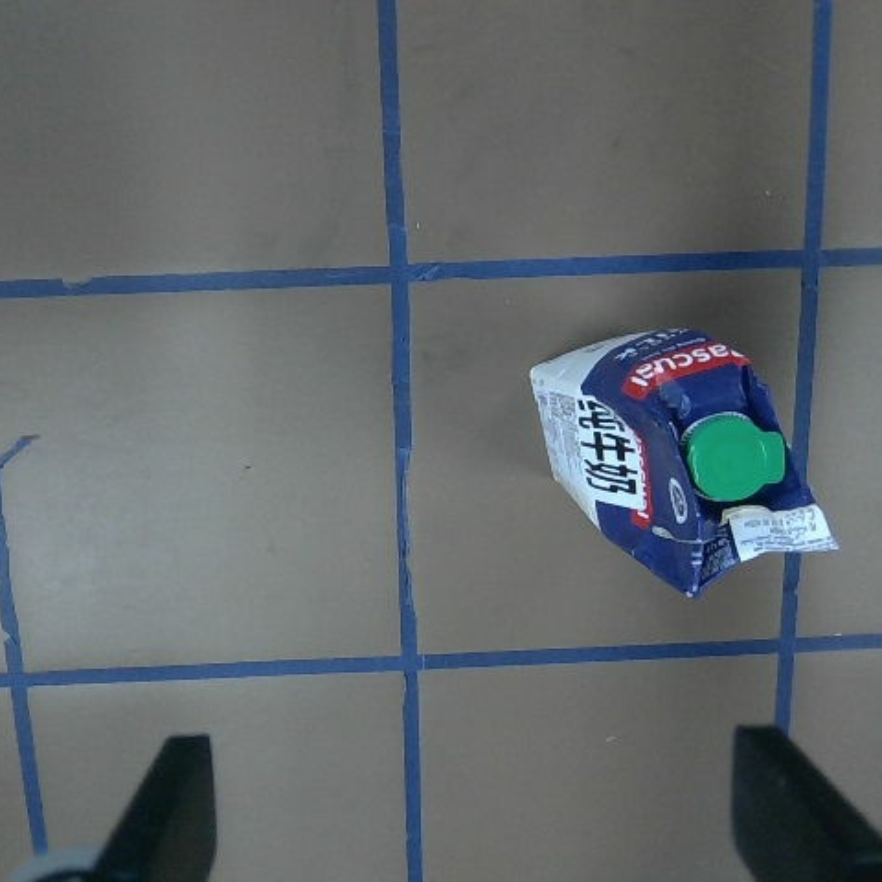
Question: Quick check: fingertips to the green cap at pixel 734,458, along the approach axis, how far, in m? Digits only.
Answer: 0.16

Question: Relative to the gripper, how far over to the left or right is the green cap at pixel 734,458, in m?
Answer: right: 0.11

